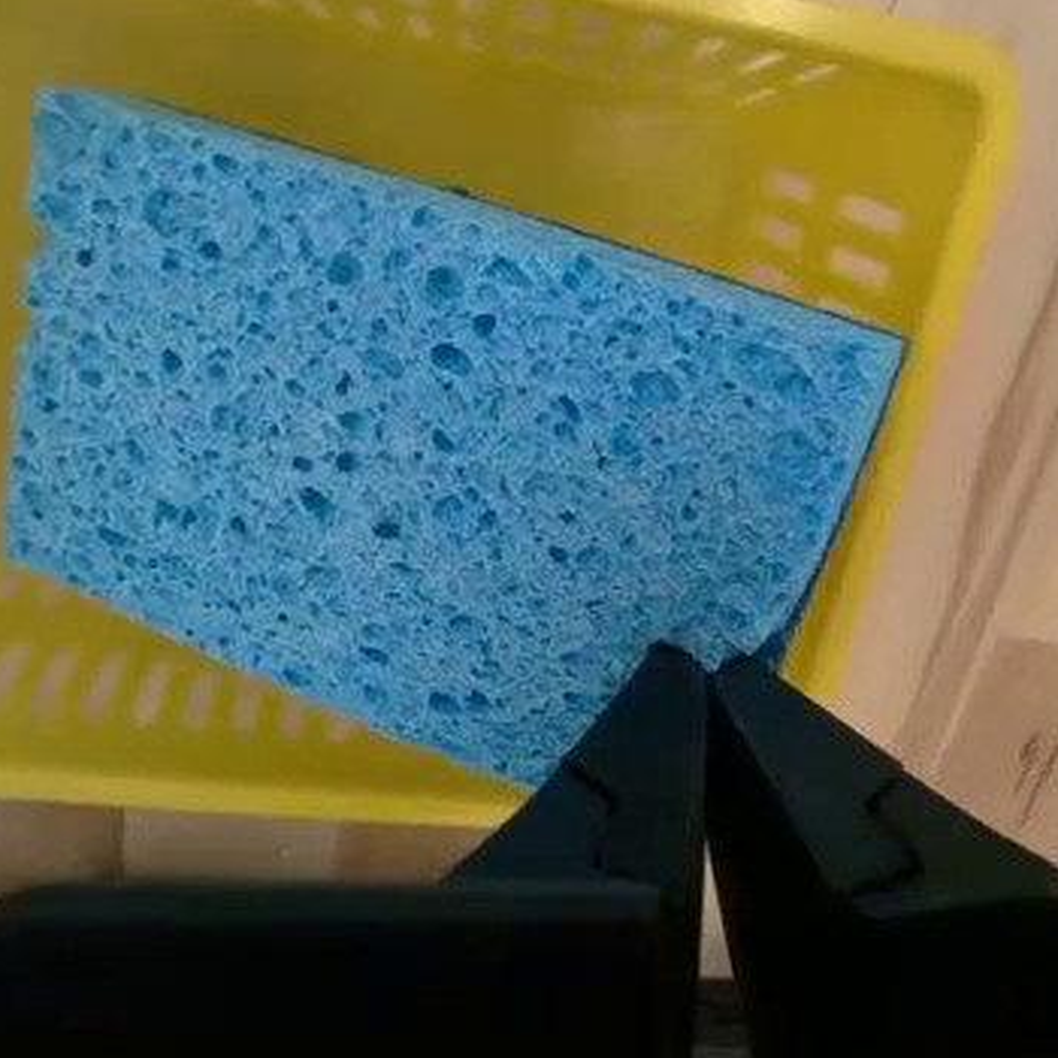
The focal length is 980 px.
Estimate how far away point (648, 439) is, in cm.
10.1
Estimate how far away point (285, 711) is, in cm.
14.8
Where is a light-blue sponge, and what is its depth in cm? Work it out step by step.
Position in the image: (439, 451)
Opposite edges: (318, 700), (479, 203)
Span in pixels = √((479 - 318)² + (700 - 203)²) = 522 px
True span ≈ 6.1 cm
Distance from the camera = focal length × true span / span in pixels = 980 × 6.1 / 522 = 11.5 cm
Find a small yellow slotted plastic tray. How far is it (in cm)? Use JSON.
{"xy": [748, 131], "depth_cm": 15.4}
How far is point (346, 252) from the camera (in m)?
0.106
